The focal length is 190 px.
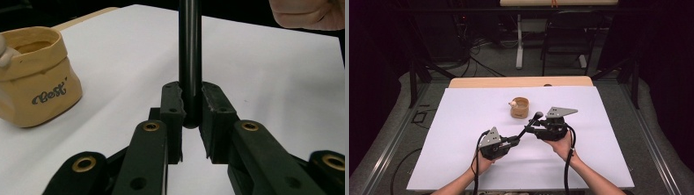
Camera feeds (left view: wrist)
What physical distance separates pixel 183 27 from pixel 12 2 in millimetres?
1897

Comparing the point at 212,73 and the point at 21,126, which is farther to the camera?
the point at 212,73

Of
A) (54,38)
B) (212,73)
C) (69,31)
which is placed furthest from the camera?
(69,31)

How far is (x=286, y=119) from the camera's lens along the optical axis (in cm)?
21.6

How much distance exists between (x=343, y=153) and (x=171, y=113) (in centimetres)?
20.4

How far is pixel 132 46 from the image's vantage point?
352 millimetres

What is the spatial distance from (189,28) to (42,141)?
18.6cm

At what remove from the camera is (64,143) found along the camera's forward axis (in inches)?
7.44

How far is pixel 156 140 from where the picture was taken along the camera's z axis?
66mm

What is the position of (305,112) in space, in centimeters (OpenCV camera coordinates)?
(15.9, 1.8, 22.4)

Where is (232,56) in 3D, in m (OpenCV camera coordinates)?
(0.104, -0.070, 0.326)

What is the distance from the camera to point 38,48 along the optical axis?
222 millimetres

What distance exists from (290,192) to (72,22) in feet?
1.882

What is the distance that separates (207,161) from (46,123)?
0.575 ft

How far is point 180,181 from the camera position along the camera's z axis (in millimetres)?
161

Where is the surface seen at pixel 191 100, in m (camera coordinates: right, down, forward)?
(0.010, 0.002, 0.099)

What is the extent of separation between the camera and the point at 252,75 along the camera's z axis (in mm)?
282

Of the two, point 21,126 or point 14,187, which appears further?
point 21,126

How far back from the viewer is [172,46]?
0.354 meters

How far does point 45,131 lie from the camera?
0.659 feet

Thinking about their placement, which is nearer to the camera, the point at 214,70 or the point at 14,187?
the point at 14,187

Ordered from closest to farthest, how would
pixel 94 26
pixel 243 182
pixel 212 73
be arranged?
1. pixel 243 182
2. pixel 212 73
3. pixel 94 26

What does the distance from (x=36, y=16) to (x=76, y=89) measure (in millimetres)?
1359
